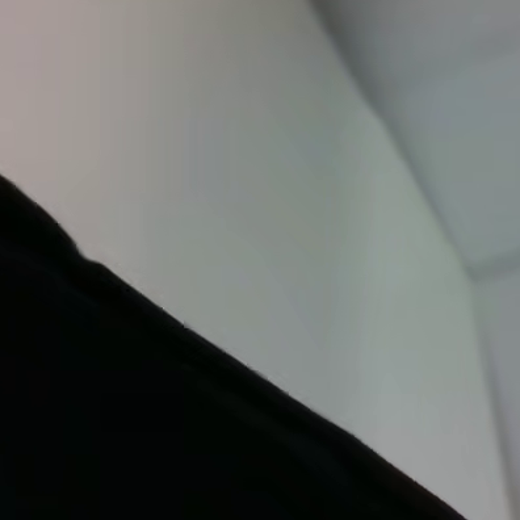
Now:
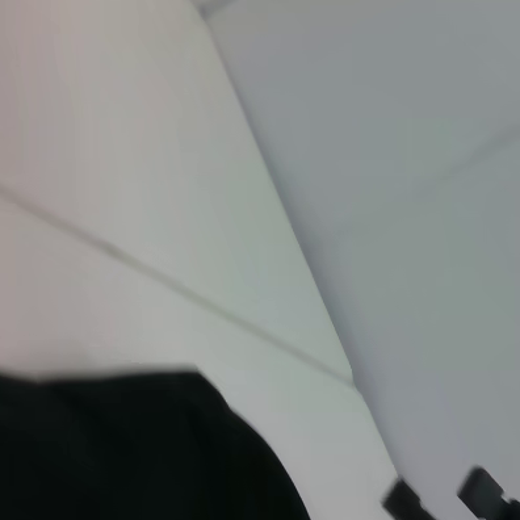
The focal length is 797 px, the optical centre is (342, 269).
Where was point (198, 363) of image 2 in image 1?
out of view
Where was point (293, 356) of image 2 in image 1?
out of view
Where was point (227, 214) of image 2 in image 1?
[447, 460]
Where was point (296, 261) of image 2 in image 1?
[496, 507]
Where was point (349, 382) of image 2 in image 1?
out of view
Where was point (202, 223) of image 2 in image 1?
[426, 471]
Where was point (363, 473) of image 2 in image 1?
out of view
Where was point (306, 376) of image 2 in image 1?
out of view
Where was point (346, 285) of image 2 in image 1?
out of view
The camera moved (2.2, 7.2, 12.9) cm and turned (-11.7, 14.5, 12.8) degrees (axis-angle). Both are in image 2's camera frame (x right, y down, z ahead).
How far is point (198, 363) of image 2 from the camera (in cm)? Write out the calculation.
Match in image 1: out of view, so can't triangulate
Depth ≈ 51.9 cm
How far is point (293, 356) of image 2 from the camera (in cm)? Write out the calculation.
Match in image 1: out of view, so can't triangulate
Depth ≈ 71.8 cm
